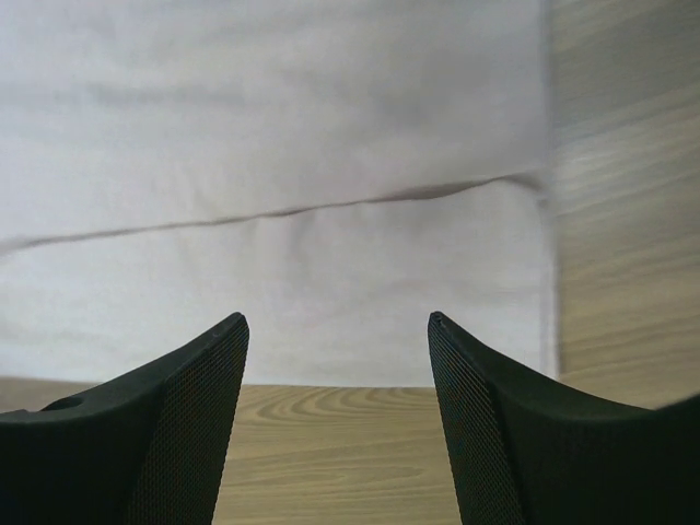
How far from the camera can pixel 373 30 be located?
0.592 feet

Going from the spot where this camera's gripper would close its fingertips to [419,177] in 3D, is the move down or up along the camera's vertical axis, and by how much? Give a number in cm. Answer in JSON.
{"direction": "up", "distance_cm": 6.1}

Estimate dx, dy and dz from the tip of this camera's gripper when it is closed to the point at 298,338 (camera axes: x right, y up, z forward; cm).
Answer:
(-2.9, -2.7, 12.4)

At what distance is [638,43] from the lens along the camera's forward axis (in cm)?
16.2

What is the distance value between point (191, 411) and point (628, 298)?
8.15 inches

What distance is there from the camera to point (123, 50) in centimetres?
21.1

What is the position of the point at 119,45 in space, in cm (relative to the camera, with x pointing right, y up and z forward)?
(-11.5, 10.8, 21.0)

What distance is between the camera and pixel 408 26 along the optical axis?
0.581 feet

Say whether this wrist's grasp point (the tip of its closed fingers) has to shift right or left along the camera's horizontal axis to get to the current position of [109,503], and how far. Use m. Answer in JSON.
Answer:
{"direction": "left", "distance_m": 0.033}

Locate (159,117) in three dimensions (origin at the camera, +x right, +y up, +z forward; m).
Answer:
(-0.102, 0.077, 0.223)

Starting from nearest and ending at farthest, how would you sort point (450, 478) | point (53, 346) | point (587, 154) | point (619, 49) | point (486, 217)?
point (619, 49)
point (587, 154)
point (486, 217)
point (450, 478)
point (53, 346)

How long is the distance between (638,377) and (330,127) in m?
0.210

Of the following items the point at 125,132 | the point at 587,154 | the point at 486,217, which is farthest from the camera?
the point at 125,132

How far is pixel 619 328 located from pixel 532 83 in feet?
0.433

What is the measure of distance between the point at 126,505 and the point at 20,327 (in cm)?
35.0

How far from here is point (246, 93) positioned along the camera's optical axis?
206mm

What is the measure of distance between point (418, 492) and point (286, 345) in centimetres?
15.8

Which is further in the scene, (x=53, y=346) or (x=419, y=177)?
(x=53, y=346)

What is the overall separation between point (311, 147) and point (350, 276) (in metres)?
0.074

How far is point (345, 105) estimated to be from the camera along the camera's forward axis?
7.81 inches

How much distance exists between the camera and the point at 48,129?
0.797ft

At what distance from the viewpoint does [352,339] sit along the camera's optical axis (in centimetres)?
26.3

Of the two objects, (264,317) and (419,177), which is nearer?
(419,177)

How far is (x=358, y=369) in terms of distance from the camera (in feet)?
0.897

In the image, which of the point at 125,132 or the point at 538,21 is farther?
the point at 125,132

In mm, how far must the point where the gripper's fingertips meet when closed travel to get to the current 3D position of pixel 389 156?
93

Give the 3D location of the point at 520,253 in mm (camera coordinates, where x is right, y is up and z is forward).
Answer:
(83, 6, 212)
